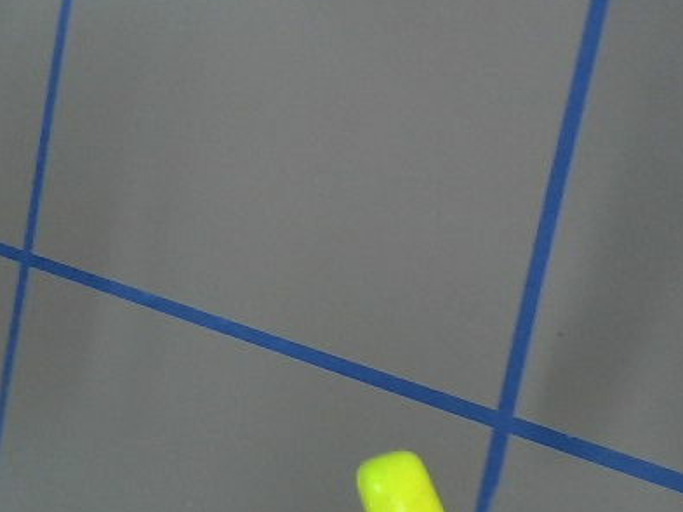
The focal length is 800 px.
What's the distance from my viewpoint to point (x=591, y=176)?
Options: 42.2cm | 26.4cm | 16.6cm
42.2cm

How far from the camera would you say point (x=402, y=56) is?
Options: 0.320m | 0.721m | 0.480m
0.480m

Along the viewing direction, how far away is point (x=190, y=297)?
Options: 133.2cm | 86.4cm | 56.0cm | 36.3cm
56.0cm

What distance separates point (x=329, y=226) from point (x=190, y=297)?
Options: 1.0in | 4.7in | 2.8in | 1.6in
4.7in

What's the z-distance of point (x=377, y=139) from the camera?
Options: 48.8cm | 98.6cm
48.8cm

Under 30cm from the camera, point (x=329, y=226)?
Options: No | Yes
No

